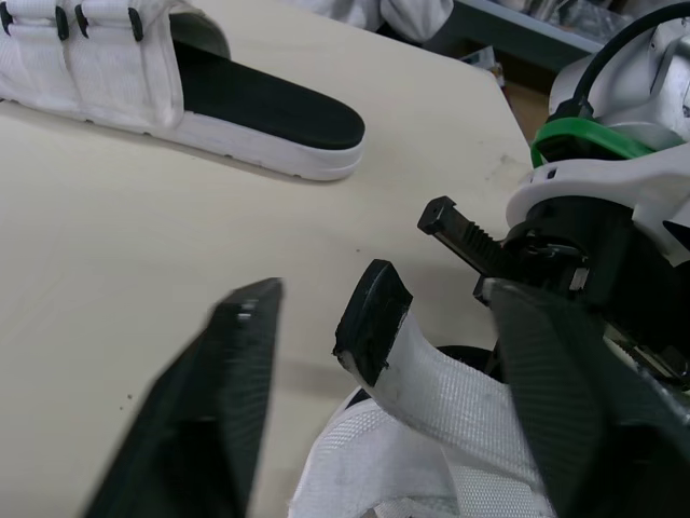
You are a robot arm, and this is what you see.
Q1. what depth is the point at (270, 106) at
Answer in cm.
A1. 28.0 centimeters.

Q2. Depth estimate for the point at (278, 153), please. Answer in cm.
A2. 26.9 centimeters.

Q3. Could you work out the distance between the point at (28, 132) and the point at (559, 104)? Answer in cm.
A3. 27.6 centimeters.

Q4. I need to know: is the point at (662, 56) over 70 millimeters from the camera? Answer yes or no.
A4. Yes.

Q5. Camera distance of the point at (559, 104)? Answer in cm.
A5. 18.3 centimeters.

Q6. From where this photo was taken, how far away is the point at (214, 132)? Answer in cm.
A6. 26.0 centimeters.

